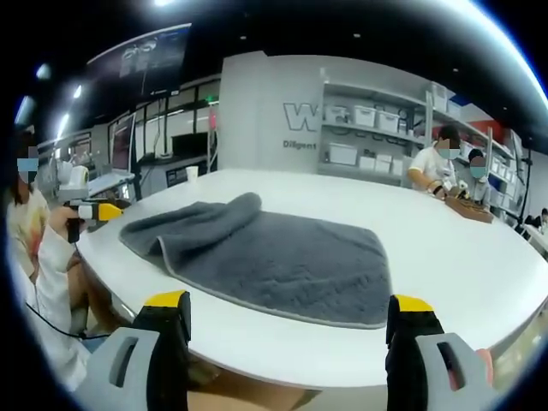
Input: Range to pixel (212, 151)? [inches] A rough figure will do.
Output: 105 inches
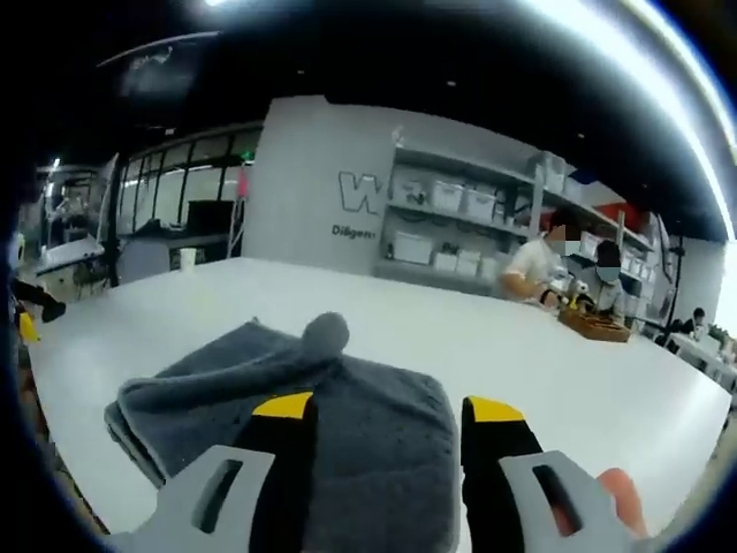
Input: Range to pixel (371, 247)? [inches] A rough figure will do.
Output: 110 inches
